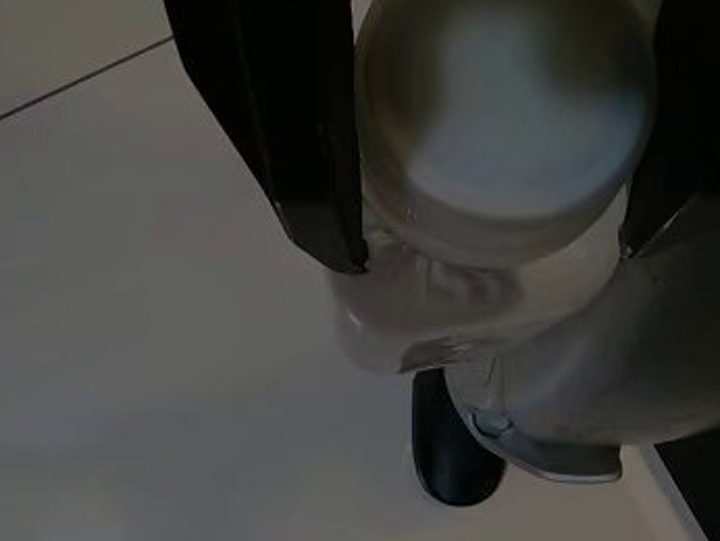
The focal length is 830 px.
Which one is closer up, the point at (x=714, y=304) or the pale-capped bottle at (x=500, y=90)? the pale-capped bottle at (x=500, y=90)
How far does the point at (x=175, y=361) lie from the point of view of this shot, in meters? 0.61 m
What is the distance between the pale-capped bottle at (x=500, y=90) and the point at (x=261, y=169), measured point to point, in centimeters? 3 cm
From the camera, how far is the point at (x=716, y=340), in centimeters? 17 cm
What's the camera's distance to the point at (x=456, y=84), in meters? 0.09 m
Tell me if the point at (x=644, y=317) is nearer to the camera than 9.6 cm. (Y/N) N
